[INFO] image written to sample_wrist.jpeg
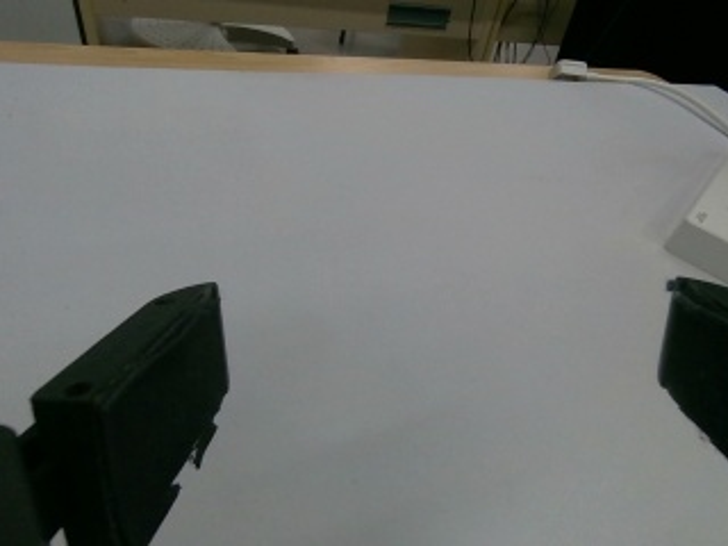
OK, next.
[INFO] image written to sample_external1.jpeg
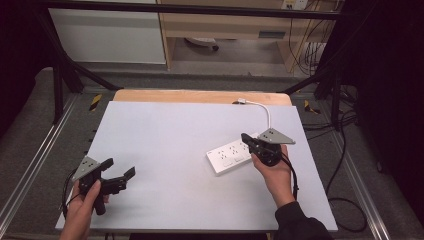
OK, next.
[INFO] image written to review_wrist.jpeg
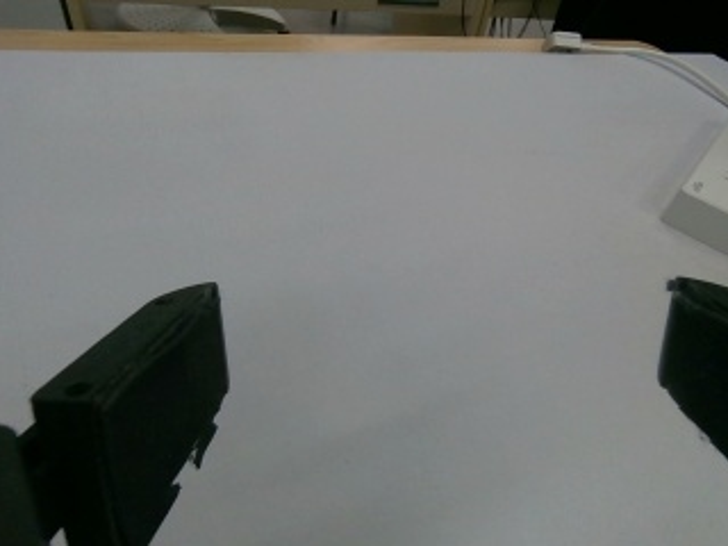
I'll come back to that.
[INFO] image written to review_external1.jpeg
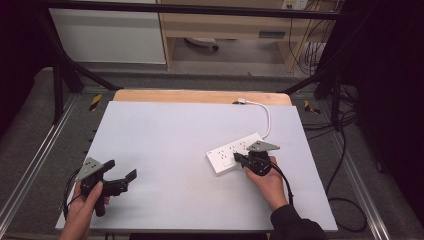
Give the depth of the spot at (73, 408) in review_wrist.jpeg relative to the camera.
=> Approx. 58 millimeters.
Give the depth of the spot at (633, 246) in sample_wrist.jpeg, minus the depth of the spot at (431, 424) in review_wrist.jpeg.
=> 121 millimeters.
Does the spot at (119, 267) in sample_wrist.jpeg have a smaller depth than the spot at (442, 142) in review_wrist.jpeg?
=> Yes.
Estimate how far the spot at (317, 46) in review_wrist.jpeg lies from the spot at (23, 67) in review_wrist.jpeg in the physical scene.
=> Approx. 234 millimeters.
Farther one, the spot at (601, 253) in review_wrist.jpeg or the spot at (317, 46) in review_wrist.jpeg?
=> The spot at (317, 46) in review_wrist.jpeg.
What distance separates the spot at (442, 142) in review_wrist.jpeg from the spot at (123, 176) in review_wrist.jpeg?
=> Approx. 193 millimeters.
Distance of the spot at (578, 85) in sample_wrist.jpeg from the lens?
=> Approx. 517 millimeters.
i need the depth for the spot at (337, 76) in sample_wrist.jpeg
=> Approx. 421 millimeters.
